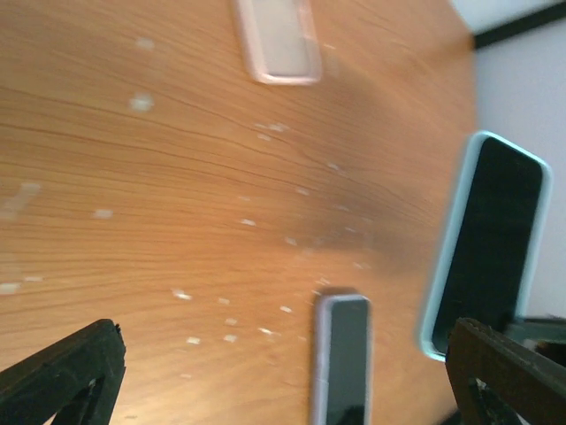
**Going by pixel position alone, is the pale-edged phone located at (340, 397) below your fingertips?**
yes

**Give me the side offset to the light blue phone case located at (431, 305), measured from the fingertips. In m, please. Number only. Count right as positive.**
0.092

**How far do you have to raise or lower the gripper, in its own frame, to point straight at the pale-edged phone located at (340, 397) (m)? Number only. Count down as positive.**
0.209

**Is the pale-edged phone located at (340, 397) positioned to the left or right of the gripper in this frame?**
right

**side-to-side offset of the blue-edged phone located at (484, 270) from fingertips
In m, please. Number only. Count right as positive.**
0.133

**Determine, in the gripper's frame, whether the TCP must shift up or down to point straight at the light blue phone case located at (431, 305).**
down

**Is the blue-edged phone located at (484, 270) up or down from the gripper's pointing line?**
down

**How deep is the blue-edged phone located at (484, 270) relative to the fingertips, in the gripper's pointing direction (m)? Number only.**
0.121

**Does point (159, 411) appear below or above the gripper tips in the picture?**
below

